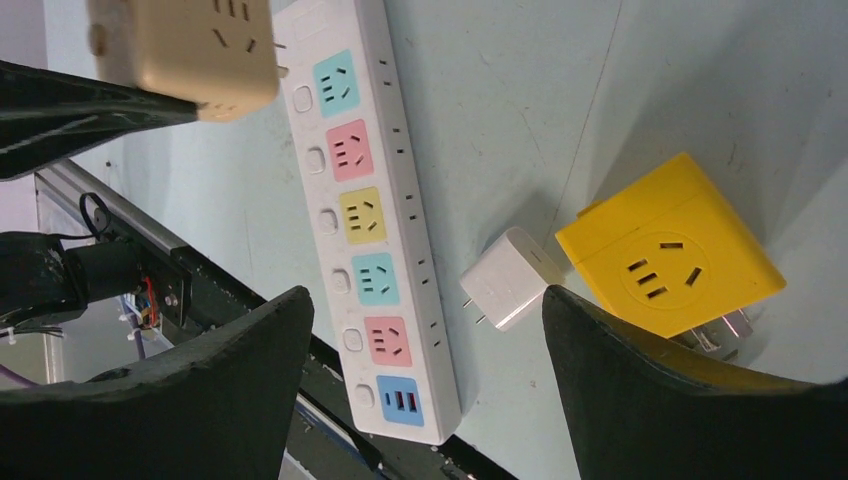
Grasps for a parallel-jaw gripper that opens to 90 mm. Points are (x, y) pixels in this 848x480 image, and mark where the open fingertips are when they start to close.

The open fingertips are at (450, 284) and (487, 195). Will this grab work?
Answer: No

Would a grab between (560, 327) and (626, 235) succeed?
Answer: No

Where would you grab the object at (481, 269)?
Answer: [[481, 234], [552, 318]]

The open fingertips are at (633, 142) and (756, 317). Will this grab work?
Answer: Yes

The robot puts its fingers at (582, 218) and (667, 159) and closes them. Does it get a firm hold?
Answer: No

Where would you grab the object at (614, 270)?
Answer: [[584, 286], [762, 189]]

